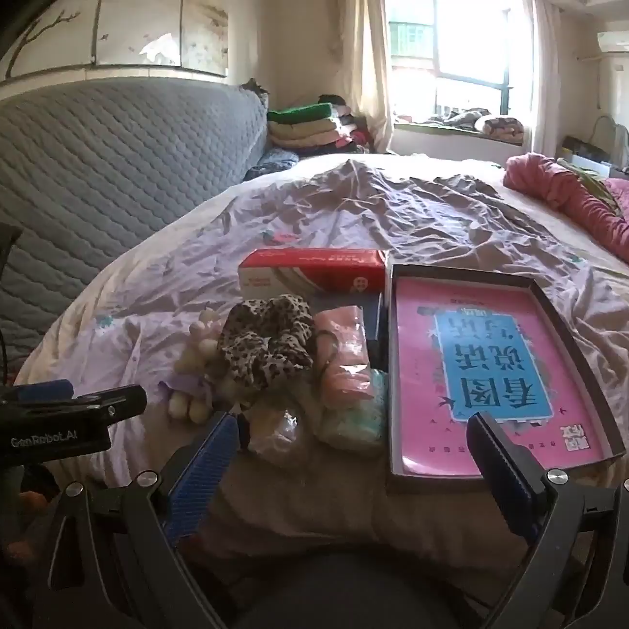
Prompt: The grey quilted headboard @ (152, 132) stays where it is. Does the leopard-print scrunchie need to move up or down in the image to get there?
Response: up

Prompt: Is the measured width of the leopard-print scrunchie below 5.7 centimetres? True or false?
Response: false

Prompt: Which is it in the photo: is the leopard-print scrunchie to the left or to the right of the grey quilted headboard @ (152, 132)?
Response: right

Prompt: If the leopard-print scrunchie is the reference, is the grey quilted headboard @ (152, 132) farther from the camera or closer?
Response: farther

